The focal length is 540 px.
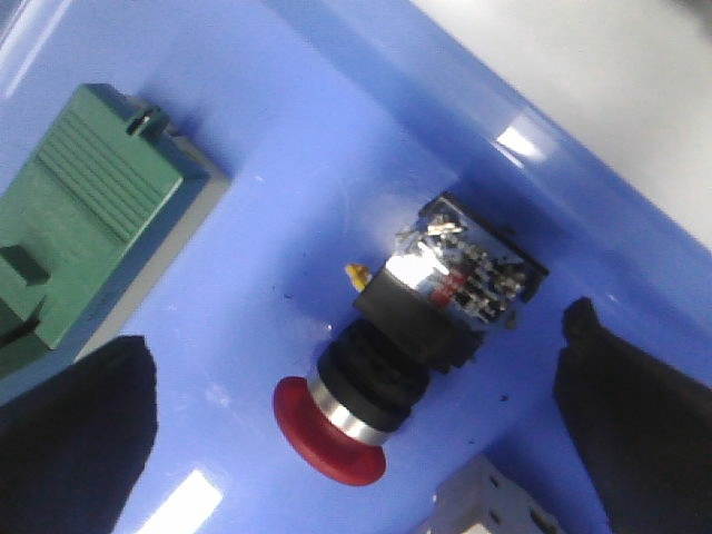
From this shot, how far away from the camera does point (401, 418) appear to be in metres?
0.146

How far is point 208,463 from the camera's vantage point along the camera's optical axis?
0.193 metres

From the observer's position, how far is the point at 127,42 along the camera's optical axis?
7.27 inches

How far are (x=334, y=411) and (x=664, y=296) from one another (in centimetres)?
8.6

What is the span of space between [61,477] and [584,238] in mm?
121

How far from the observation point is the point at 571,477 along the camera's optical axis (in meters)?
0.162

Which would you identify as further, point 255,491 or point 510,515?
point 255,491

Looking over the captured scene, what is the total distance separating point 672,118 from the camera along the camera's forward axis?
153mm

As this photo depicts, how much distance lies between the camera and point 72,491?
0.077 m

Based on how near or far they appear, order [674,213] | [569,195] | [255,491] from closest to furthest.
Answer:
[569,195] → [674,213] → [255,491]

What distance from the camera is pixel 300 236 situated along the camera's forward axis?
176 mm

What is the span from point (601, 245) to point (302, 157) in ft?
0.298

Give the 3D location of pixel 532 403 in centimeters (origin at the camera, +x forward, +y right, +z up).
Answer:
(16.3, 5.2, -4.8)

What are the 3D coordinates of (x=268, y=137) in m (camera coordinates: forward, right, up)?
(0.175, -0.028, 0.034)

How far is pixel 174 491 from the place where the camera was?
0.197 metres

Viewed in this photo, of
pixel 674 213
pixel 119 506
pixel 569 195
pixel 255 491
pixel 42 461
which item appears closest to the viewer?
pixel 42 461

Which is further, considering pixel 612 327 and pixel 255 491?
pixel 255 491

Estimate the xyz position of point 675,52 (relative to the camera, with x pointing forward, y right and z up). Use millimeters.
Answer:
(152, 88, 52)

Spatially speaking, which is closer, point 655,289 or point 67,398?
point 67,398

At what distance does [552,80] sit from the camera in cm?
16.0

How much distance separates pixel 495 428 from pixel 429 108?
0.097 meters

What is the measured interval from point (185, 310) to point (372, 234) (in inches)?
2.82

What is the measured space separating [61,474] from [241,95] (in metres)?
0.129
